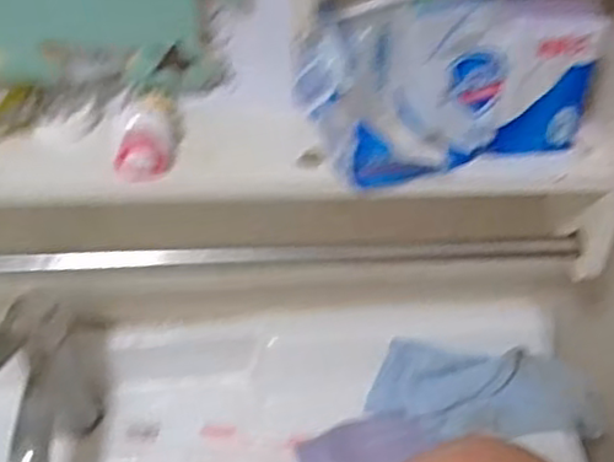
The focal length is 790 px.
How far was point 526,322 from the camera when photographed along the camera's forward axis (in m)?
0.776

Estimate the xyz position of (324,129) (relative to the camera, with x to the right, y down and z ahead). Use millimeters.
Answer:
(14, -66, 543)

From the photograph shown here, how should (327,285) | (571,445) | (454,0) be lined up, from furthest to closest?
(327,285) → (571,445) → (454,0)

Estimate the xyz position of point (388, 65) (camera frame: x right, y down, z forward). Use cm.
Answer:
(5.7, -11.0, 54.9)

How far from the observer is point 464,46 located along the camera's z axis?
0.509m

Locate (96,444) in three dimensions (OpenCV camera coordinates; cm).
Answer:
(-19.8, 20.4, 76.8)

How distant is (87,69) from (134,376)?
0.316 meters

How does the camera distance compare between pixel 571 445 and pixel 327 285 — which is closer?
pixel 571 445

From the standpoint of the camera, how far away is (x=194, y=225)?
72.0 centimetres

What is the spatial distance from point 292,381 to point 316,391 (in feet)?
0.088

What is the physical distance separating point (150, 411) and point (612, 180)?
478 millimetres

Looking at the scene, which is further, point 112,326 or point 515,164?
point 112,326

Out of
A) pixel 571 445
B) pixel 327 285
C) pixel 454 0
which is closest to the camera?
pixel 454 0

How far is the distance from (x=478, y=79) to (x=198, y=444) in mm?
448

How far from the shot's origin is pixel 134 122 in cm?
54.5

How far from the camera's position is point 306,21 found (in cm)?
49.1

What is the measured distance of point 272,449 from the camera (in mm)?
753

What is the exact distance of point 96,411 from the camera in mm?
775

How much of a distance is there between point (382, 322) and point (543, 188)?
0.982 feet

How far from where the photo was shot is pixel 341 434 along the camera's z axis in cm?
73.1

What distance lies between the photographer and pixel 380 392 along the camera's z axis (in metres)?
0.768

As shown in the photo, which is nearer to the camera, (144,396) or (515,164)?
(515,164)

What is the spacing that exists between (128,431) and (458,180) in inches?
16.62
